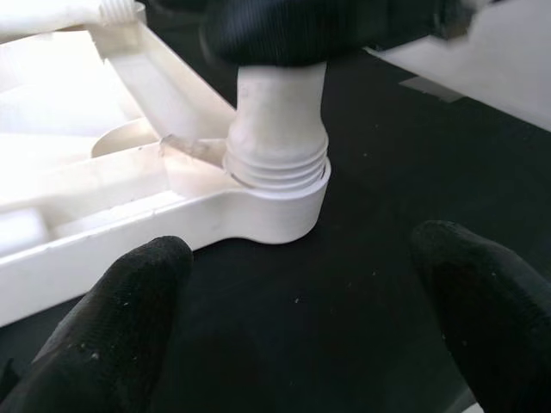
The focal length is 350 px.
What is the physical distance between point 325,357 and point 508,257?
10.1cm

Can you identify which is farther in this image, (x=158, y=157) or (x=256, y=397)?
(x=158, y=157)

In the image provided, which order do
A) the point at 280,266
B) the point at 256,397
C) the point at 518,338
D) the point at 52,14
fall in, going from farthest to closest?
the point at 52,14, the point at 280,266, the point at 256,397, the point at 518,338

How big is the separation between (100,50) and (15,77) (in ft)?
0.252

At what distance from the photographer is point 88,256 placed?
0.478ft

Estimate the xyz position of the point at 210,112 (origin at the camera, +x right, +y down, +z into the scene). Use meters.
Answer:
(-0.050, -0.069, 0.255)

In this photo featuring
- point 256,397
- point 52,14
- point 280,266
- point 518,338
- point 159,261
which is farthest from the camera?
point 52,14

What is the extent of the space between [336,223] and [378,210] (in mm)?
32

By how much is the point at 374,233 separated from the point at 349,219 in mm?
17

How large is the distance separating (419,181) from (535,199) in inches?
3.16

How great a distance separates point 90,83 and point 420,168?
0.966 feet

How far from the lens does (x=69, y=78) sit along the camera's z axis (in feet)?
1.035

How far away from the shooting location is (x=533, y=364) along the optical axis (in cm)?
5.8

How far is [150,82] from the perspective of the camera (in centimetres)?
32.7

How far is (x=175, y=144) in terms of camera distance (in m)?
0.185

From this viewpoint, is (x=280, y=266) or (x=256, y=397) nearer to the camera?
(x=256, y=397)

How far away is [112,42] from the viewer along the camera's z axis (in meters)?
0.344

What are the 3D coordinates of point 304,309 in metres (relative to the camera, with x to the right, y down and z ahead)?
(0.012, 0.049, 0.167)

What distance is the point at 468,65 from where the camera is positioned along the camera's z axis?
0.357m

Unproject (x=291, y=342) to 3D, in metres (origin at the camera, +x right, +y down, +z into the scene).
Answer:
(0.006, 0.060, 0.155)

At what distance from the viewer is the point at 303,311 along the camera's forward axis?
0.166 meters

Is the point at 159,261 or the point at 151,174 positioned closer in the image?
the point at 159,261

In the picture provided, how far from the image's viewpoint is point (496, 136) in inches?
11.96
